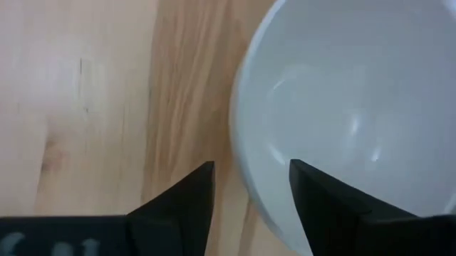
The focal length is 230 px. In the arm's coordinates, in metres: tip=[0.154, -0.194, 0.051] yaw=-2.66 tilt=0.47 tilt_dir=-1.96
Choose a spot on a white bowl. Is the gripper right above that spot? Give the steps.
White bowl: pixel (344, 98)
Going straight down, the gripper lands at: (216, 153)
Gap right in the image ≈ 0.092 m
Gap up in the image ≈ 0.039 m
Image right, in the arm's axes = (cos(yaw), sin(yaw)) = (cos(-2.66), sin(-2.66)) = (-0.886, -0.463)
Image up, in the arm's axes = (-sin(yaw), cos(yaw)) = (0.463, -0.886)
Move = gap right · image right + gap up · image up = 0.092 · (-0.886, -0.463) + 0.039 · (0.463, -0.886) = (-0.063, -0.077) m
Goal = tip + move = (0.154, -0.194) + (-0.063, -0.077) = (0.091, -0.271) m
Length of the move = √((-0.063)² + (-0.077)²) = 0.099 m
Lined up (within 0.02 m)? 0.099 ≥ 0.02, so no
